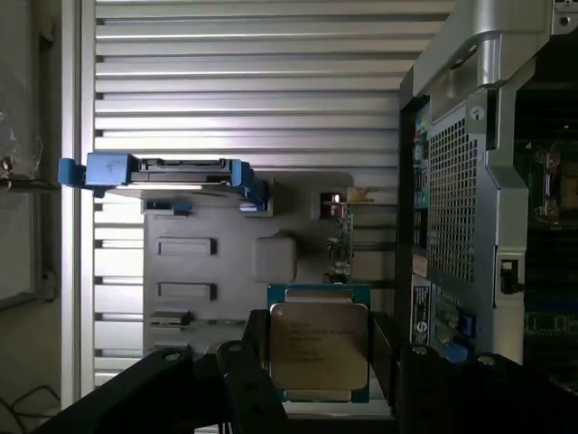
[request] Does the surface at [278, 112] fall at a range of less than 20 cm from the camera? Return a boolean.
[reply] false
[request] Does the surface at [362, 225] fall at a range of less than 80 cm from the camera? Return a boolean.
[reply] true
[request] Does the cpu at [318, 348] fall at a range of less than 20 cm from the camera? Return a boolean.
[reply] true
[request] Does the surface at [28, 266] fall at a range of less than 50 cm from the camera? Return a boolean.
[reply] false
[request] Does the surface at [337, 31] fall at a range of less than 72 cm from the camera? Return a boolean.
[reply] true
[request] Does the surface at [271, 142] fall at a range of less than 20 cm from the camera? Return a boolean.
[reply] false
